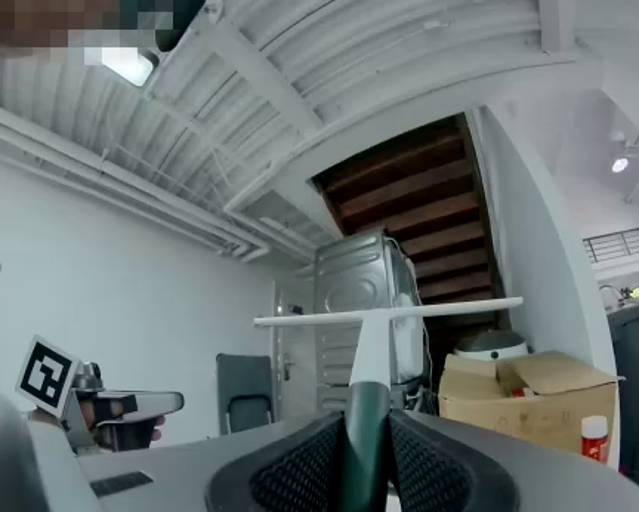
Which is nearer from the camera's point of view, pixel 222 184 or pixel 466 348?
pixel 466 348

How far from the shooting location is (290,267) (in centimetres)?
330.9

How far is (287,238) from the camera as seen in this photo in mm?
2474

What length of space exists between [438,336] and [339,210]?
6.294ft

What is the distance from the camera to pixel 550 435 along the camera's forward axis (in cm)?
25.8

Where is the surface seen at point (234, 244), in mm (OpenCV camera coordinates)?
(-941, -136, 2527)

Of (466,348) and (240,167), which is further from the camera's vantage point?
(240,167)

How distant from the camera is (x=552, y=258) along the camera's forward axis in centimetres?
68.0

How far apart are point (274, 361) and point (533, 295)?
2670mm

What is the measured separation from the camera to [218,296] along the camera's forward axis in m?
2.33

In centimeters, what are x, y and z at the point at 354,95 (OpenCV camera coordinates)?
(18.7, -112.1, 142.8)

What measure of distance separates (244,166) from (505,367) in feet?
6.98

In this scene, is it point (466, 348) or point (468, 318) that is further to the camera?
point (468, 318)

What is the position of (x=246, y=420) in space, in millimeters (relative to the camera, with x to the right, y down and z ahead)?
(-796, 1545, 1834)

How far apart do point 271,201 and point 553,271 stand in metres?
2.32

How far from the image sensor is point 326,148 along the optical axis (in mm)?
1551

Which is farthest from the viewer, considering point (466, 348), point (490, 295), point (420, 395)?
point (490, 295)

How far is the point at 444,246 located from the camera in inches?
70.48

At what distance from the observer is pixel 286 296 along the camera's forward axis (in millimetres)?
3073

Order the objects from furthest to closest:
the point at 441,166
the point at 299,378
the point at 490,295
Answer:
1. the point at 299,378
2. the point at 490,295
3. the point at 441,166

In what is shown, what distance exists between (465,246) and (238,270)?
2.43m

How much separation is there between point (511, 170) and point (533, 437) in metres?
1.37

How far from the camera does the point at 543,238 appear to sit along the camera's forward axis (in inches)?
29.76
